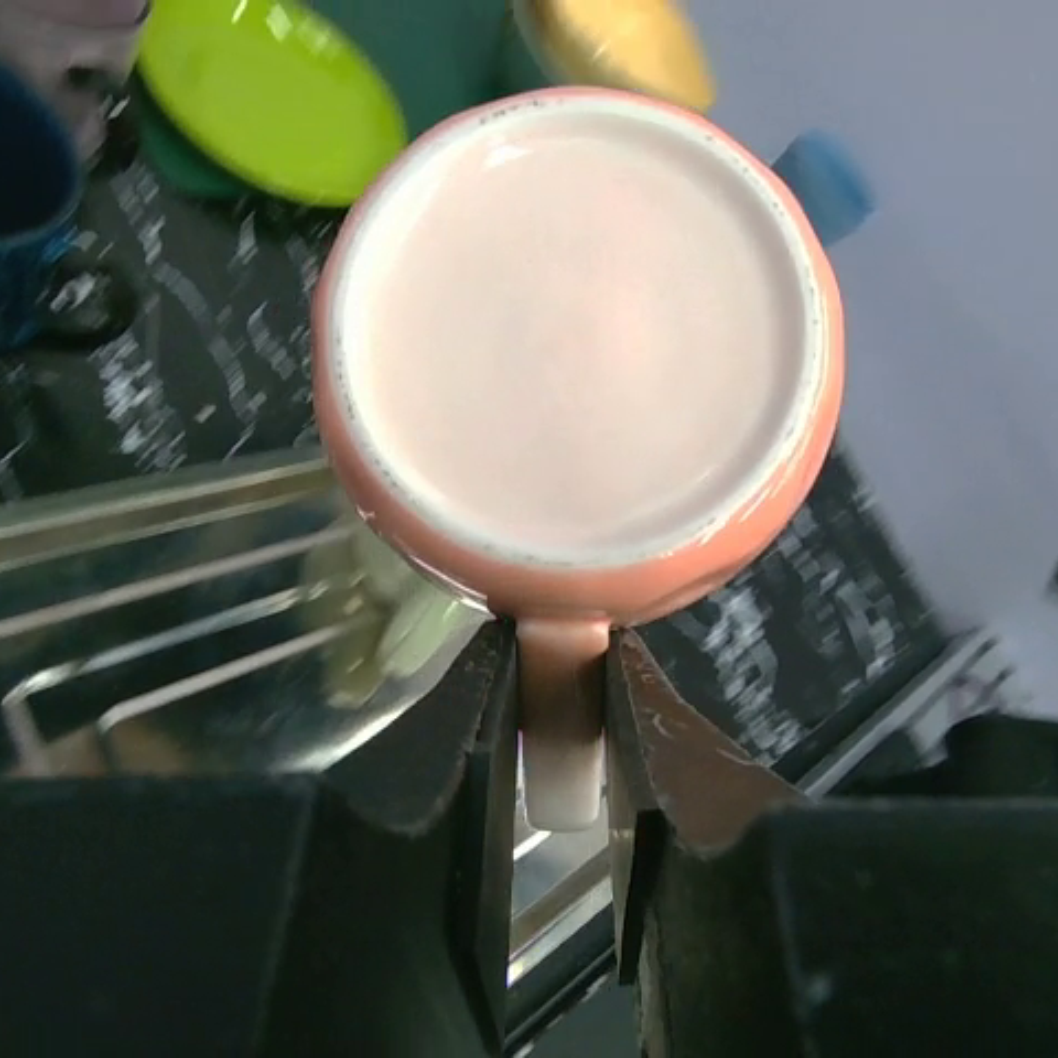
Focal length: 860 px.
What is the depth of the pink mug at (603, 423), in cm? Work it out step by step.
Real size ≈ 7.4 cm
Edge pixels: (390, 543), (836, 293)
Size in the image = √((836 − 390)² + (543 − 293)²) = 511 px
Distance = focal length × real size ÷ size in the image = 860 × 7.4 ÷ 511 = 12.5 cm
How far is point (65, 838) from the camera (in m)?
0.032
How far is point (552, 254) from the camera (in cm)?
12.4
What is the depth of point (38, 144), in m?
0.315
